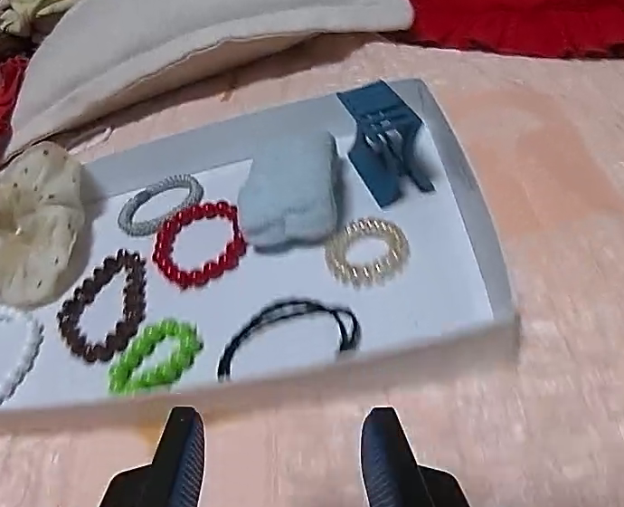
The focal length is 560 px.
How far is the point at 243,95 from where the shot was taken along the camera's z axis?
466mm

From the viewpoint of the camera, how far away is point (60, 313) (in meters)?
0.304

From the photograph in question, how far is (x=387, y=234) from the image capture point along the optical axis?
0.943 feet

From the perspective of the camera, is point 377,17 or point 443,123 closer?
point 443,123

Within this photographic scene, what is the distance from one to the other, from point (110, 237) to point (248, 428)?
18.8cm

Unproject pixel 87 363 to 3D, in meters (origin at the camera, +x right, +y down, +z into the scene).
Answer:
(-0.120, 0.058, 0.277)

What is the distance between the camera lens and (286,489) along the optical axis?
20.3 centimetres

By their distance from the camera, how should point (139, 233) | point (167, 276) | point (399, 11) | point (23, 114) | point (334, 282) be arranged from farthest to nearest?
point (23, 114) → point (399, 11) → point (139, 233) → point (167, 276) → point (334, 282)

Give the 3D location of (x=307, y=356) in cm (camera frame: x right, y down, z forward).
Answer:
(-0.2, 4.6, 24.8)

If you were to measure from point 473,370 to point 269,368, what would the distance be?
0.296 feet

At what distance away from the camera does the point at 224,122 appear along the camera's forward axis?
14.88 inches

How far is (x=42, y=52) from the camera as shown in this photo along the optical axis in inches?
19.71

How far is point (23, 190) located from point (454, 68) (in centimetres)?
32.9

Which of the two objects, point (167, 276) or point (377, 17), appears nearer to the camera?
point (167, 276)

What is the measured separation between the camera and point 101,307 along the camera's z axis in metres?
0.308

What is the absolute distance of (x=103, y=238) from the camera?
0.358 metres

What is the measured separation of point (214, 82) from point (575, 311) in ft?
1.293
